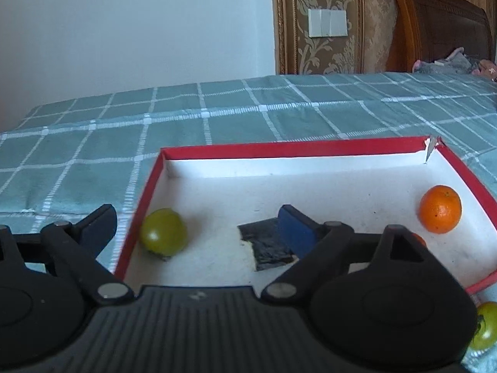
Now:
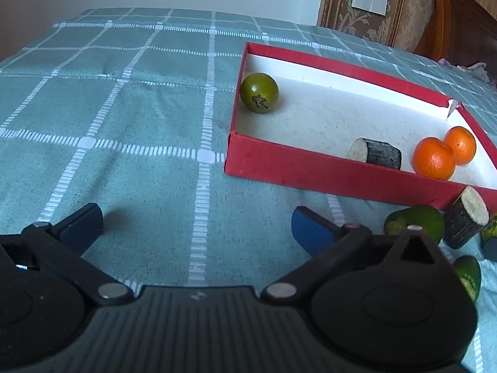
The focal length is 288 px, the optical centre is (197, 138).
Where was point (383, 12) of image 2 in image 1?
[345, 32]
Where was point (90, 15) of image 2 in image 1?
[33, 116]
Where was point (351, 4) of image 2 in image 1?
[308, 35]
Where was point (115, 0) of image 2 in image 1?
[64, 89]
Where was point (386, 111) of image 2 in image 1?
[344, 187]
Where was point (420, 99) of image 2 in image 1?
[389, 153]
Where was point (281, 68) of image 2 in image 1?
[208, 168]
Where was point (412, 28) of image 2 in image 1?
[380, 38]
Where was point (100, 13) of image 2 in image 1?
[43, 113]
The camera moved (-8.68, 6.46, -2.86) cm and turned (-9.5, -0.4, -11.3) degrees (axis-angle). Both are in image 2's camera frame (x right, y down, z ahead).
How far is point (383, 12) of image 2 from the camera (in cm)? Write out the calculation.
Same point in image 1: (345, 32)
Lens distortion: too large to triangulate
Depth ≈ 79.9 cm
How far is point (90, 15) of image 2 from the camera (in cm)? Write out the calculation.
Same point in image 1: (33, 116)
Lens distortion: too large to triangulate
Depth ≈ 54.6 cm
